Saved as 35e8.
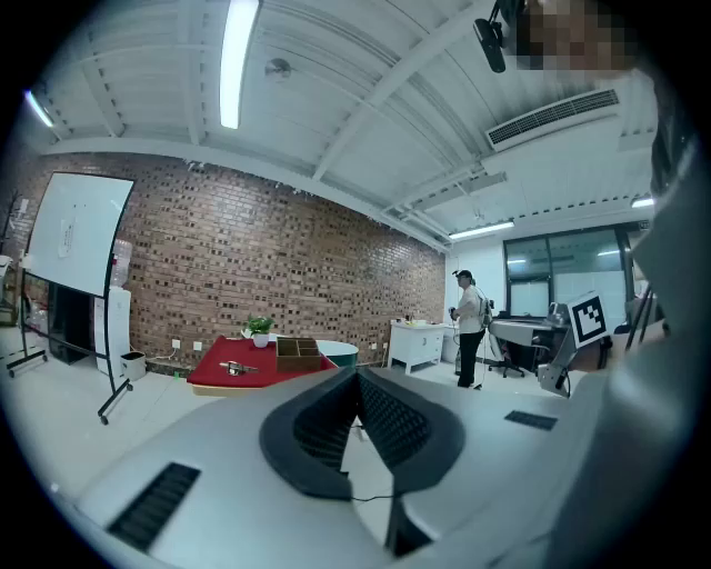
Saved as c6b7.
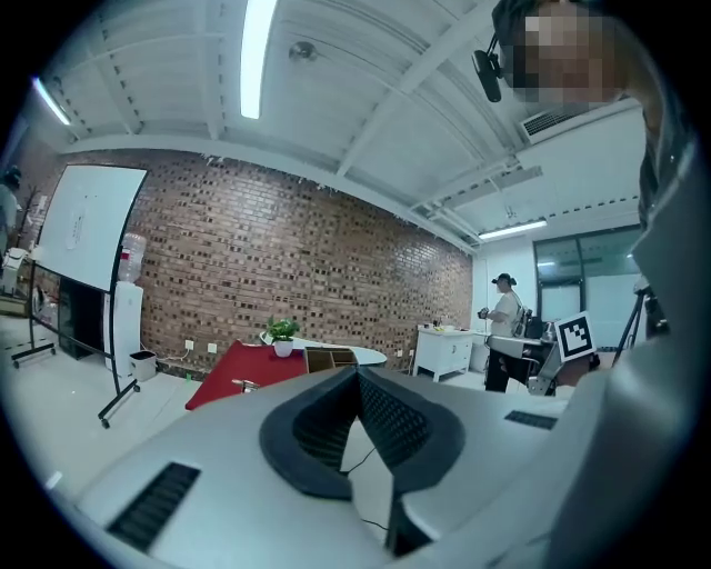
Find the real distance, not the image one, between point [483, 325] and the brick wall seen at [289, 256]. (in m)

5.01 m

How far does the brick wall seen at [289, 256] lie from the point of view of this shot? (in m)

2.09 m

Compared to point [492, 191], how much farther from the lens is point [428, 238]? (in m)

1.19 m

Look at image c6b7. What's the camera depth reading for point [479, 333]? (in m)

3.21 m

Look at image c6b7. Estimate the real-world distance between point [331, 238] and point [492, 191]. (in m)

2.98 m

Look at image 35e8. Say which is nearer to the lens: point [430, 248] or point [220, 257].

Point [220, 257]

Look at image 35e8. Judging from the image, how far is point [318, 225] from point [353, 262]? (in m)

0.90 m

